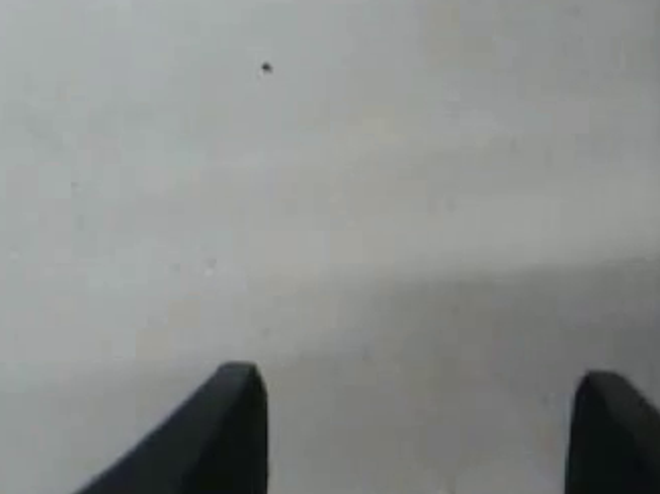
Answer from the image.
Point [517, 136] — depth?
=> Maybe 14.6 centimeters.
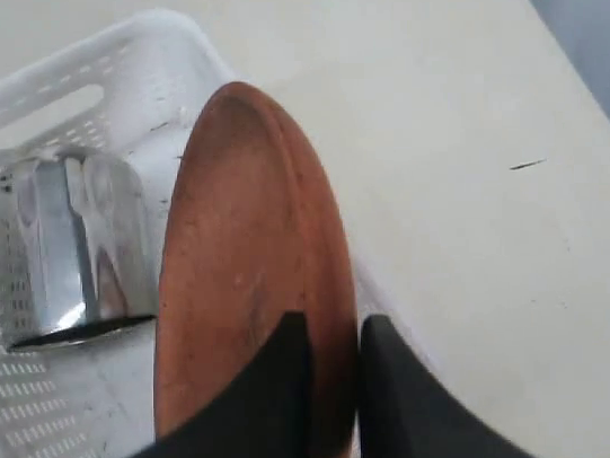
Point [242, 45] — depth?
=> Maybe 34.2 centimeters.
